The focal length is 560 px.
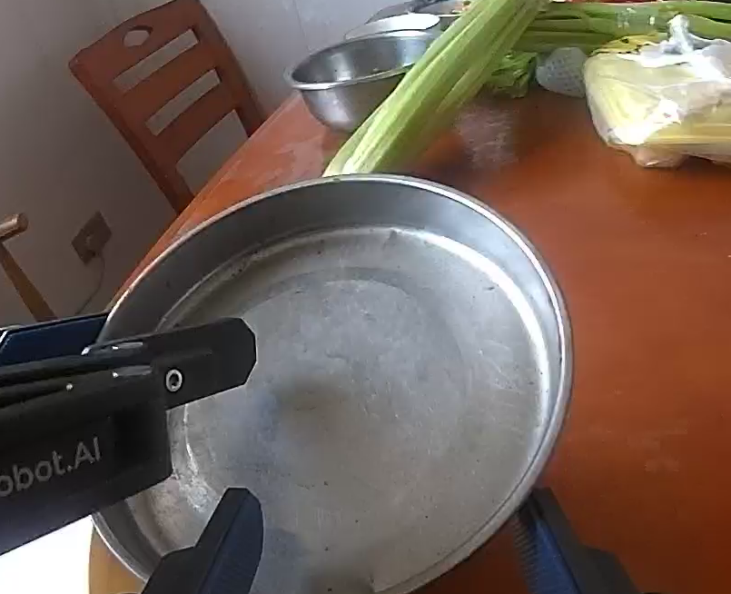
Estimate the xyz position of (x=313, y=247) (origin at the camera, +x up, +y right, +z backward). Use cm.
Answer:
(1.6, -1.7, -18.3)

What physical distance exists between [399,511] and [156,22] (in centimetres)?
121.8

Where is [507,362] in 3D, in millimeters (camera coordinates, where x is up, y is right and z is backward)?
(-17, 36, -139)

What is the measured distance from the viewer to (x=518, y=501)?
0.102 meters

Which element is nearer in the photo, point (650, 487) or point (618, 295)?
point (650, 487)

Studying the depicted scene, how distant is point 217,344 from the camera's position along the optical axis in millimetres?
141

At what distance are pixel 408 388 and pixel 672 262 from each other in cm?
23.0

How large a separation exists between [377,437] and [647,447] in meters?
0.141

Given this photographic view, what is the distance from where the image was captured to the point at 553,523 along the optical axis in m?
0.095

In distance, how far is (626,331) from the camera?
266 mm

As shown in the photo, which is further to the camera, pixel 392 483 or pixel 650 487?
pixel 650 487

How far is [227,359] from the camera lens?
0.473 feet

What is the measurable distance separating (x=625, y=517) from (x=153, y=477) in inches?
7.28

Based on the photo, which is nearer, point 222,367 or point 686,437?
point 222,367

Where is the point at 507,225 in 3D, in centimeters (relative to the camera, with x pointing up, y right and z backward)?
(2.0, 3.9, -15.1)

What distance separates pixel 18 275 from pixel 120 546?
896 millimetres

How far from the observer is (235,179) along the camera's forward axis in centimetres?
51.3

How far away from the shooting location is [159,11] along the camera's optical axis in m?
1.051

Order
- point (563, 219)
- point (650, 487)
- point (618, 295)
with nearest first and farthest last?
point (650, 487)
point (618, 295)
point (563, 219)

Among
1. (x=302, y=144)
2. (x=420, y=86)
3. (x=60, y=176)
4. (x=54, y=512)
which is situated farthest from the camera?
(x=60, y=176)

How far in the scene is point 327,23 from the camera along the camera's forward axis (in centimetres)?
113.0

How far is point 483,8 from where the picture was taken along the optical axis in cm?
43.9

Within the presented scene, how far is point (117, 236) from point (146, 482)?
1313 mm
